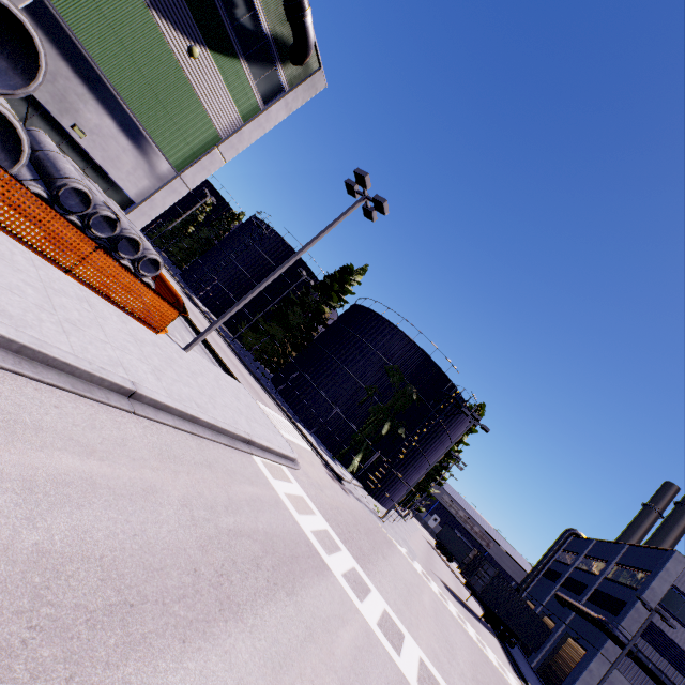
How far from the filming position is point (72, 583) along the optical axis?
10.7 ft

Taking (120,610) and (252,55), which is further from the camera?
(252,55)

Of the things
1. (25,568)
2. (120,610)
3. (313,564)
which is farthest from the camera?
(313,564)

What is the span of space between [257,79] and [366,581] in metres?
22.7

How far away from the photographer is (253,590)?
5.57m

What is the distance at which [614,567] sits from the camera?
33562 millimetres

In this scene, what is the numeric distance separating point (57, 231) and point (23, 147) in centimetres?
300

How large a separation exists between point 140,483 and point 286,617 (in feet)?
10.9

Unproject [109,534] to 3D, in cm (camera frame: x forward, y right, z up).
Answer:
(407, -276, -228)

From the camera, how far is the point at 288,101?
18938 millimetres

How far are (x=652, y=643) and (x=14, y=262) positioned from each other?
4258cm

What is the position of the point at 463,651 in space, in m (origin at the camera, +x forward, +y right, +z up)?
(14.73, 5.22, -13.28)

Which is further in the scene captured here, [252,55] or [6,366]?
[252,55]

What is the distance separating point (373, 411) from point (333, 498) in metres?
13.4

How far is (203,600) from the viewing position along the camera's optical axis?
4.50 m

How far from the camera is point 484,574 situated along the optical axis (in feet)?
87.8

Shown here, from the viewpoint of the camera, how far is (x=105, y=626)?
322cm

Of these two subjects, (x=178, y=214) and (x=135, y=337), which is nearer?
(x=135, y=337)

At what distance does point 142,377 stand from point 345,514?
12.0 metres

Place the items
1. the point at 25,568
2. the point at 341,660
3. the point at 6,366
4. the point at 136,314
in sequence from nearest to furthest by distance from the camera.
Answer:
the point at 25,568 → the point at 6,366 → the point at 341,660 → the point at 136,314

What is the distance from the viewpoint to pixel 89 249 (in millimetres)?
8766

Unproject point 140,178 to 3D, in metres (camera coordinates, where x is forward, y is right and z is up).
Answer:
(16.70, -9.84, 8.01)

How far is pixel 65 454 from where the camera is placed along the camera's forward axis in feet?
14.7
